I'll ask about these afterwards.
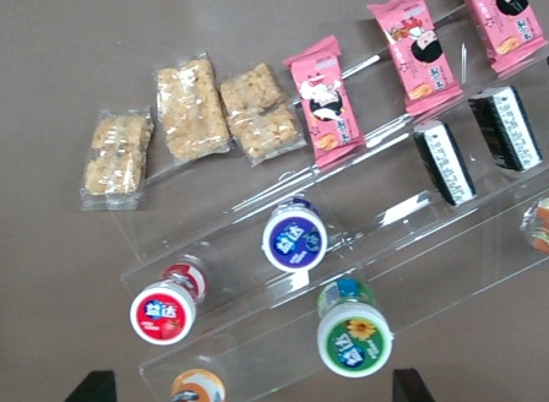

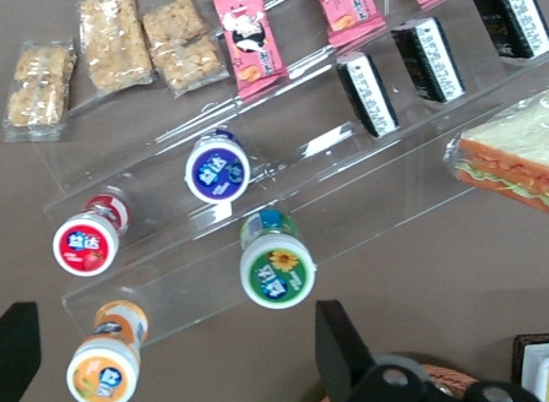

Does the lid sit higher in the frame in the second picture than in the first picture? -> yes
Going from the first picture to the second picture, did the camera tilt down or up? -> down
